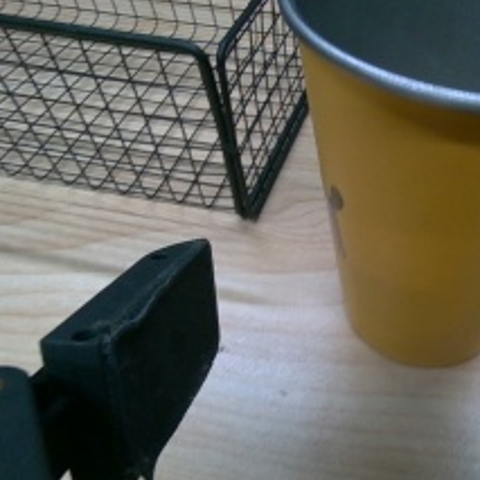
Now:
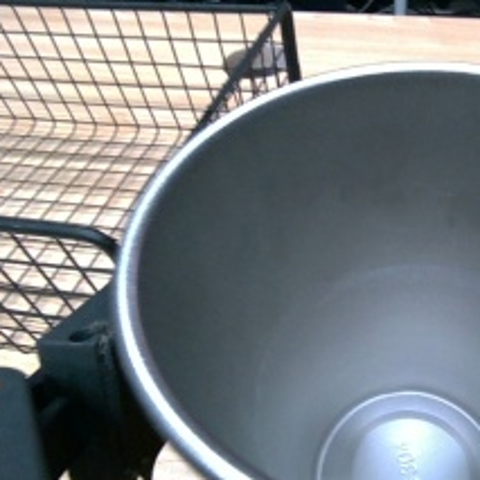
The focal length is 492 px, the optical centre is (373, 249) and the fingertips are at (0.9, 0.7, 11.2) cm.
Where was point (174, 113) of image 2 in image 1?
[212, 11]
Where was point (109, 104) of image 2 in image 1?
out of view
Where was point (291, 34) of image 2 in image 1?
out of view
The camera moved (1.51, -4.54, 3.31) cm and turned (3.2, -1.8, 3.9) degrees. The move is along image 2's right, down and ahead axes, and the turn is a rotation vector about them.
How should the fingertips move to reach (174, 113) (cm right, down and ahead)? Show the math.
Same point in image 1: (212, 11)
Lens distortion: small
Corrected for the turn = (212, 11) rotated by (-3.2, 1.8, -3.9) degrees = (218, 57)
Parallax in y = 57 - 113 = -56 px
Pixels from centre = 57 - 249 = -192 px
Depth = (focal length * move down - pixels from centre * move ahead) / parallax = (492 * (-4.54) - (-192) * 3.31) / (-56) = (-2233.68 - (-635.52)) / (-56) = -1598.16 / (-56) = 28.5 cm
Right of the camera = (x - centre x) * depth / focal length = (174 - 373) * 28.5 / 492 = -11.5 cm
Down from the camera = (y - centre y) * depth / focal length = (113 - 249) * 28.5 / 492 = -7.9 cm
Offset = (right, down, depth) - fingertips = (-11.5, -7.9, 28.5) - (0.9, 0.7, 11.2) = (-12.4, -8.6, 17.3) cm
Between the fingers? no
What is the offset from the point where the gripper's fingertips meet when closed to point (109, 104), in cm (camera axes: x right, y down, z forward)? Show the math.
Same point in image 1: out of view, so can't triangulate
Estimated depth ~ 29.2 cm
Right of the camera ~ -15.8 cm
Down from the camera ~ -8.7 cm
Offset = (right, down, depth) - fingertips = (-15.8, -8.7, 29.2) - (0.9, 0.7, 11.2) = (-16.7, -9.4, 18.0) cm
Between the fingers? no
